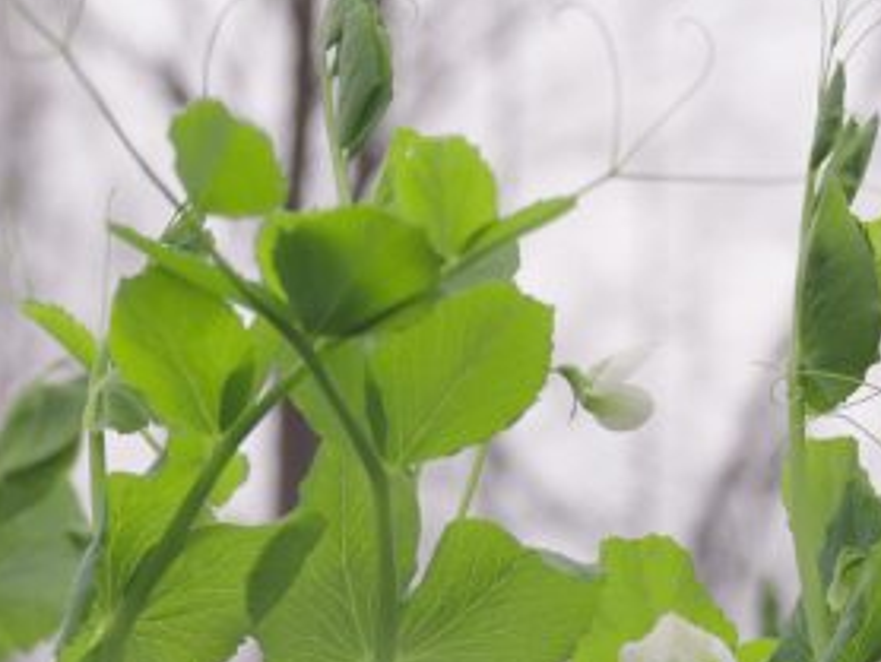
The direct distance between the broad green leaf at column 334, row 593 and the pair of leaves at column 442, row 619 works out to 32 mm.
